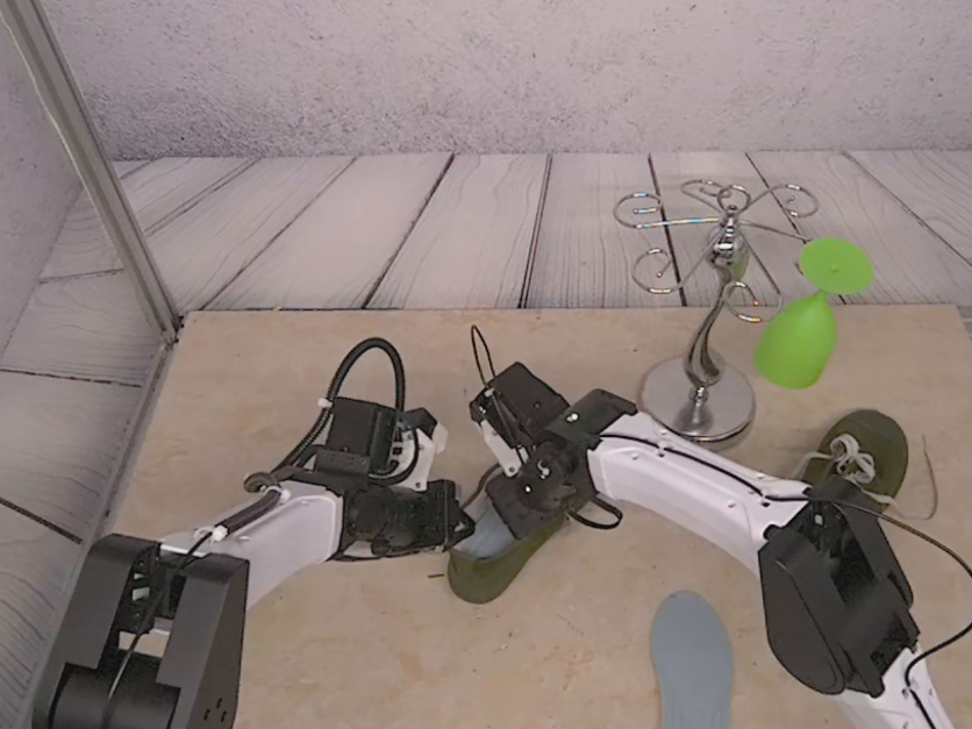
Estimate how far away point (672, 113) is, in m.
1.044
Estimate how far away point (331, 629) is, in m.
0.945
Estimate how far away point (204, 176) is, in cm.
109.7
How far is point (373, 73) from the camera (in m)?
1.006
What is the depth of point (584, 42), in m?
0.977
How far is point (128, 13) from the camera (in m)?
0.939
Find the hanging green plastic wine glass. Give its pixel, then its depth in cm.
(795, 341), 96.6 cm
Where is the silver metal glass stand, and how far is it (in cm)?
(713, 234), 92.4 cm
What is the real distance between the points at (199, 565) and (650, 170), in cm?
77.3
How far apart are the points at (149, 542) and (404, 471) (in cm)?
34.4
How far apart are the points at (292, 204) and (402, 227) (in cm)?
14.4
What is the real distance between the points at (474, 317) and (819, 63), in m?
0.547
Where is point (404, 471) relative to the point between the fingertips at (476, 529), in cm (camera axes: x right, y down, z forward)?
-6.4, -7.3, -9.6
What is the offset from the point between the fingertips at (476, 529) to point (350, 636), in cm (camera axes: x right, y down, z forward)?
-13.3, 11.2, -1.4
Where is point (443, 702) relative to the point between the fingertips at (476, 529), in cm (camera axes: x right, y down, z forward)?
-2.9, 16.4, -6.3
